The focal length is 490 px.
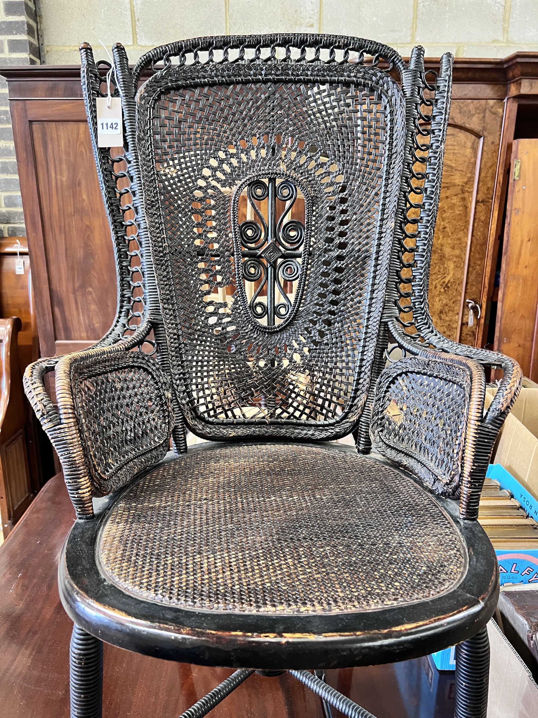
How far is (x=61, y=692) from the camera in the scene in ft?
3.35

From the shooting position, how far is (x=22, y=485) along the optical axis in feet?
7.04

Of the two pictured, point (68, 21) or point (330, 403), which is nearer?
point (330, 403)

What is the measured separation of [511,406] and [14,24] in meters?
2.64

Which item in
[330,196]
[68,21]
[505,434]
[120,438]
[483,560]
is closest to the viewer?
[483,560]

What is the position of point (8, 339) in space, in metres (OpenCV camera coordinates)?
(-1.06, -0.08, 1.98)

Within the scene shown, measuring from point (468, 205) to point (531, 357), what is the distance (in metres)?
0.68

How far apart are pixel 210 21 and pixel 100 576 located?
2.52 metres

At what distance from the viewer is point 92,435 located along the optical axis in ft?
2.23

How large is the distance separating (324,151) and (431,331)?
415mm

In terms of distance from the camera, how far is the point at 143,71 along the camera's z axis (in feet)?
5.63

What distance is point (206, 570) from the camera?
1.81 ft

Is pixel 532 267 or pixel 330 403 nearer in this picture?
pixel 330 403

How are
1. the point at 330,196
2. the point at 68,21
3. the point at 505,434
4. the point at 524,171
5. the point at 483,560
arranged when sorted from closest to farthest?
1. the point at 483,560
2. the point at 330,196
3. the point at 505,434
4. the point at 524,171
5. the point at 68,21

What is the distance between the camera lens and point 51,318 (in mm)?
1974

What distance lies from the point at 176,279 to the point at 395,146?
0.49 metres

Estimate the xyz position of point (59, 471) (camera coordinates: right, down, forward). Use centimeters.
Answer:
(-101, 54, 234)

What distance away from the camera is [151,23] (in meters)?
2.30

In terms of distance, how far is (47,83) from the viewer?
1748 mm

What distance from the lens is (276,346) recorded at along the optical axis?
1025mm

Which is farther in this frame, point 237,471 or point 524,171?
point 524,171

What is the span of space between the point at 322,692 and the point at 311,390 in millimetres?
552

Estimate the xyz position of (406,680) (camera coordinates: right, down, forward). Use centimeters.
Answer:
(30, 70, 106)
